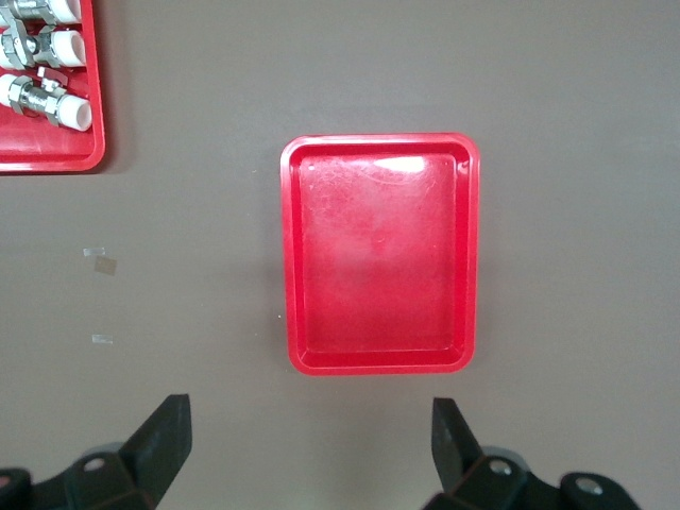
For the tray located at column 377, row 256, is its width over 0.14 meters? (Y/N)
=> Y
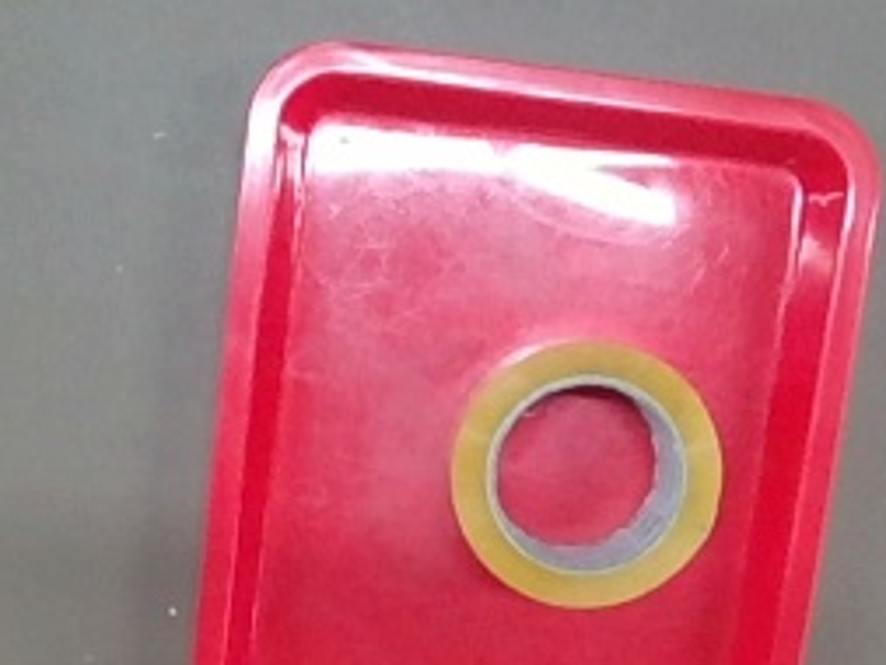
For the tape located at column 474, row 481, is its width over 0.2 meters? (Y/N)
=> N
